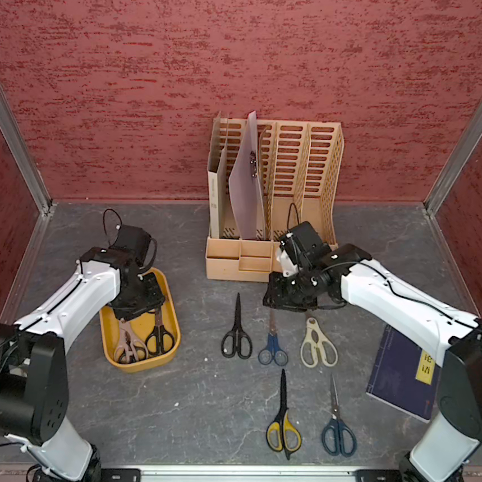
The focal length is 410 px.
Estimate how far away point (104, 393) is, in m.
0.875
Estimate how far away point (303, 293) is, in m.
0.737
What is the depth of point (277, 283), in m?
0.788
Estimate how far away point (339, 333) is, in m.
0.972
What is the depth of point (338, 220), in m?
1.200
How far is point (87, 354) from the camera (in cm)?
92.4
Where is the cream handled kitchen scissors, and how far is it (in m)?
(317, 345), 0.933 m
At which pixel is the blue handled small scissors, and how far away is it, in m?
(273, 350), 0.933 m
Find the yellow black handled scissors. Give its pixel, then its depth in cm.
(282, 435), 81.4 cm
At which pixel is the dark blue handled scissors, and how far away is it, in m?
(336, 437), 0.814 m
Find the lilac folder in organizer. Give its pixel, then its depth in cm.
(249, 216), 109.9 cm
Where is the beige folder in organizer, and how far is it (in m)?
(215, 215), 0.962 m
